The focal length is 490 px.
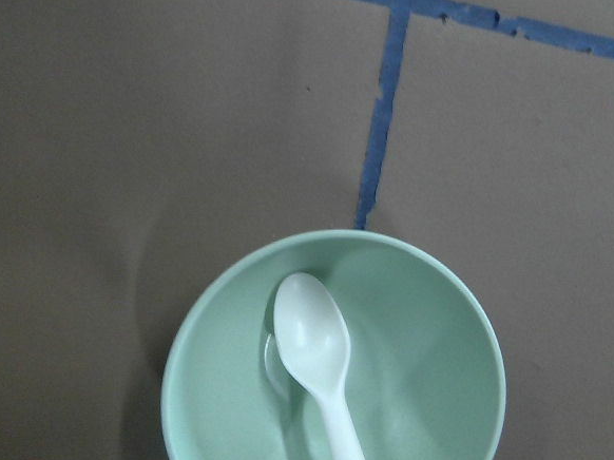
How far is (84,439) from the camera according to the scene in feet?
0.772

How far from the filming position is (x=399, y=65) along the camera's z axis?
9.32 inches

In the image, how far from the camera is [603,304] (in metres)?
0.260

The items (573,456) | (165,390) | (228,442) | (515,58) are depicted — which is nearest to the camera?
(165,390)

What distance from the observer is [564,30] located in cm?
24.4

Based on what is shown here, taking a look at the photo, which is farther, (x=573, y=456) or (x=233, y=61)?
(x=573, y=456)

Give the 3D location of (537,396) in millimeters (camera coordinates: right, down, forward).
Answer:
(121, 88, 260)

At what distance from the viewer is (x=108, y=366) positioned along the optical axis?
0.767 feet

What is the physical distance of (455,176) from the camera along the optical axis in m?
0.245

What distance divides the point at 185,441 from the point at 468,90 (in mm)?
204

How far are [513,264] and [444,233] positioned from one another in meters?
0.040

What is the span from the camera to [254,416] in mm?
230

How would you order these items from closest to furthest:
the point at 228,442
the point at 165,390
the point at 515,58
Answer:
the point at 165,390
the point at 228,442
the point at 515,58

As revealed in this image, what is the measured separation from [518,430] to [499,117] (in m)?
0.164

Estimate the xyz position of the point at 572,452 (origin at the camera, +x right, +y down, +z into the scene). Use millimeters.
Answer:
(143, 120, 265)

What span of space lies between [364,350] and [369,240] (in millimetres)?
72

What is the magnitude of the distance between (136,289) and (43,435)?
8.4cm

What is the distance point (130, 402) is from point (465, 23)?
0.245 meters

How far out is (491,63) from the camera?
0.242m

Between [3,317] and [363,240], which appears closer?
[363,240]

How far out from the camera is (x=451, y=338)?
0.701 ft

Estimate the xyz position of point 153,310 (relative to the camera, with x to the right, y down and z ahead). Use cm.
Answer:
(-7.3, 3.9, 23.4)

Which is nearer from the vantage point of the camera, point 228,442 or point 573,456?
point 228,442
